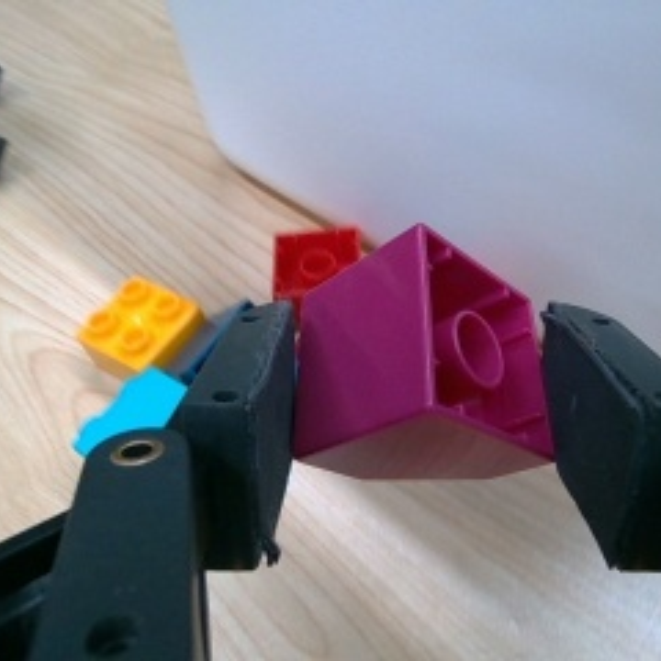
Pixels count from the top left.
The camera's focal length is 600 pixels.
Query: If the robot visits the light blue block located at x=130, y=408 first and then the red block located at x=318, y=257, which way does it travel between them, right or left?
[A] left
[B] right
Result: [B]
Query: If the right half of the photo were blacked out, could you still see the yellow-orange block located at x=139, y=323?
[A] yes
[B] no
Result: [A]
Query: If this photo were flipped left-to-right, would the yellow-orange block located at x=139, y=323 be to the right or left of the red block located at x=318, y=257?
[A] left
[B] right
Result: [B]
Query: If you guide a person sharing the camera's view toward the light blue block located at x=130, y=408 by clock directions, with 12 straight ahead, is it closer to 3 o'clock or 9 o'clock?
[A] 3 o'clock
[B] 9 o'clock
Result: [B]
